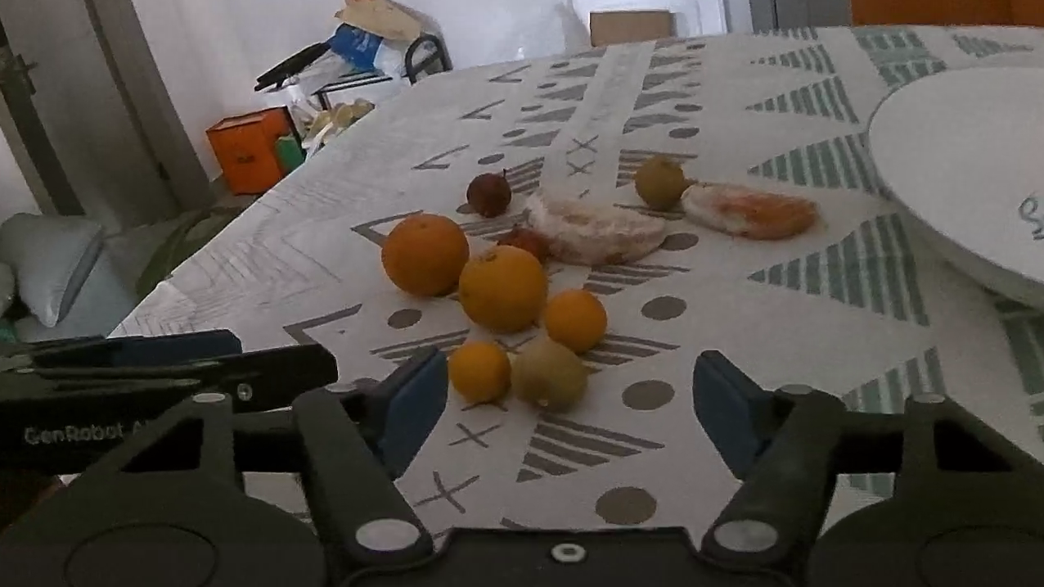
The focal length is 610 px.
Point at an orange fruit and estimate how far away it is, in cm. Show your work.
Location: (425, 250)
Endpoints: (406, 293), (441, 217)
Size in the image = √((441 − 406)² + (293 − 217)²) = 84 px
Real size ≈ 4.0 cm
Distance = focal length × real size / size in the image = 610 × 4.0 / 84 = 29.0 cm
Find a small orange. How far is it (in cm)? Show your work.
Location: (575, 321)
Endpoints: (547, 303), (604, 334)
Size in the image = √((604 − 547)² + (334 − 303)²) = 65 px
Real size ≈ 2.5 cm
Distance = focal length × real size / size in the image = 610 × 2.5 / 65 = 23.5 cm
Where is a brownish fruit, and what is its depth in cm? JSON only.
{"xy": [489, 195], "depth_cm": 33.9}
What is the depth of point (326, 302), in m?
0.308
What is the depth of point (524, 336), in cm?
25.5
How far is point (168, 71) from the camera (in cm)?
220.0
